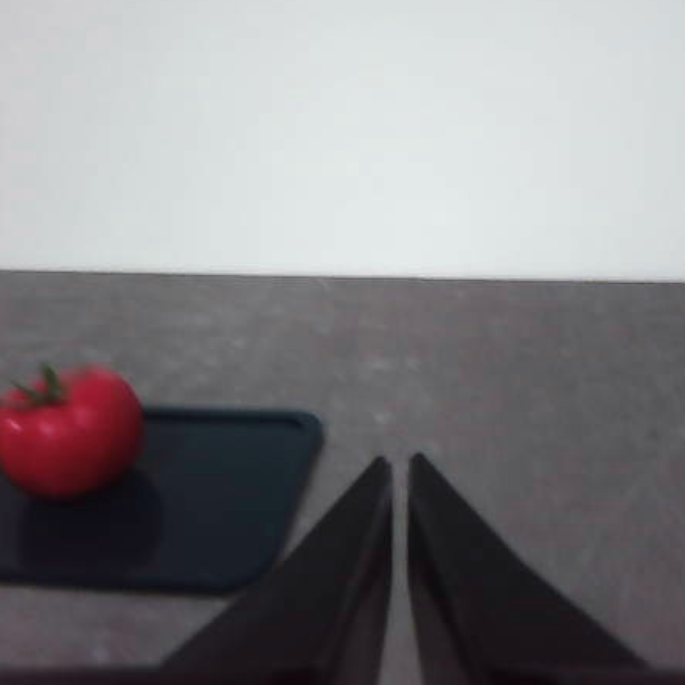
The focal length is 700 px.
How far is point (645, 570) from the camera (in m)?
0.365
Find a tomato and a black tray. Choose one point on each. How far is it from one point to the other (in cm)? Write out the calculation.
Tomato: pixel (64, 431), depth ≈ 38.8 cm
Black tray: pixel (198, 507), depth ≈ 41.0 cm
Gap in the image plane ≈ 8.3 cm
Depth gap = 41.0 - 38.8 = 2.2 cm
Distance = √(gap in the image plane² + depth gap²) = √(8.3² + 2.2²) = 8.6 cm
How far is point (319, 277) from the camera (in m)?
0.752
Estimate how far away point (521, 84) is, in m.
0.662
